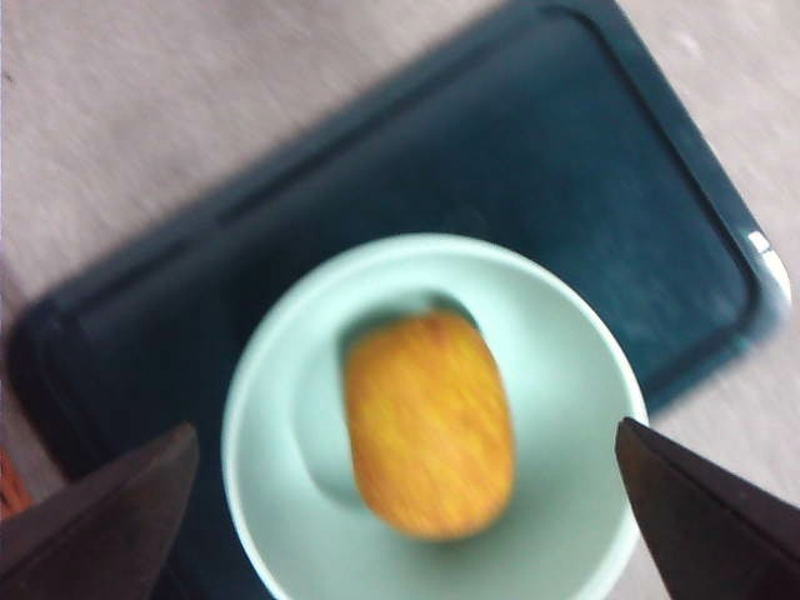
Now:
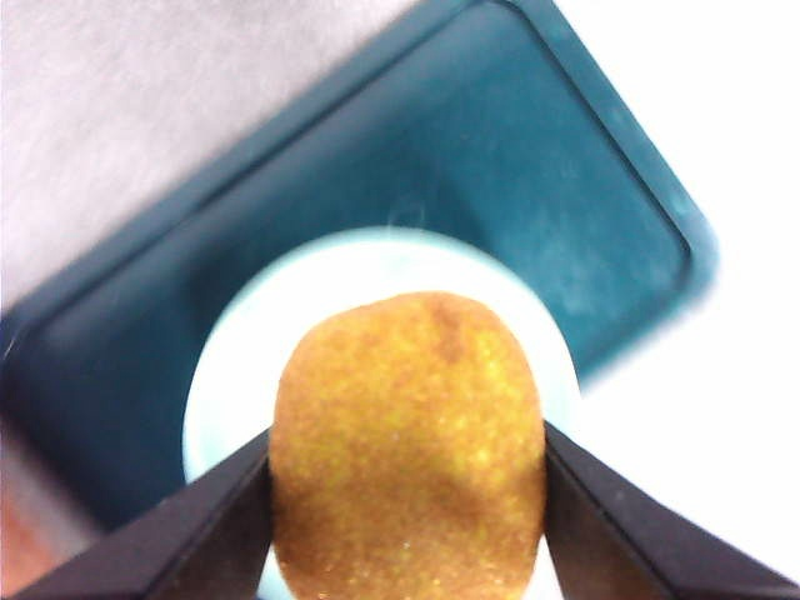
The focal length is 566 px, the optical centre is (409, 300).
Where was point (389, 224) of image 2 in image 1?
[448, 231]
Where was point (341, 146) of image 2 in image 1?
[403, 150]
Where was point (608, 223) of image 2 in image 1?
[673, 247]
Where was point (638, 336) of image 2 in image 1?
[699, 369]
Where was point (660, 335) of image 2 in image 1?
[722, 370]
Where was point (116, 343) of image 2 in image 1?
[156, 333]
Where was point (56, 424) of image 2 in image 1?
[85, 413]
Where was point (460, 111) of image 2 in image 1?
[526, 123]
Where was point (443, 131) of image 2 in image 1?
[507, 142]
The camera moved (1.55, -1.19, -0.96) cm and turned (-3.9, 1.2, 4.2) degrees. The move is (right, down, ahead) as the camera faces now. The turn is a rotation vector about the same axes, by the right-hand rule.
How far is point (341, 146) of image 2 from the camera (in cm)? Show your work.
Match in image 1: (403, 150)
Lens distortion: small
Corrected for the turn = (403, 150) rotated by (3.9, -1.2, -4.2) degrees = (378, 109)
Disparity in x = 378 - 341 = 37 px
Pixels from centre = 378 - 409 = -31 px
Depth = (focal length * move right - pixels from centre * move ahead) / disparity = (566 * 1.55 - (-31) * (-0.96)) / 37 = (877.3 - 29.76) / 37 = 847.54 / 37 = 22.9 cm
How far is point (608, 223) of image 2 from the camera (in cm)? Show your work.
Match in image 1: (673, 247)
Lens distortion: small
Corrected for the turn = (673, 247) rotated by (3.9, -1.2, -4.2) degrees = (655, 190)
Disparity in x = 655 - 608 = 47 px
Pixels from centre = 655 - 409 = 246 px
Depth = (focal length * move right - pixels from centre * move ahead) / disparity = (566 * 1.55 - 246 * (-0.96)) / 47 = (877.3 - (-236.16)) / 47 = 1113.46 / 47 = 23.7 cm
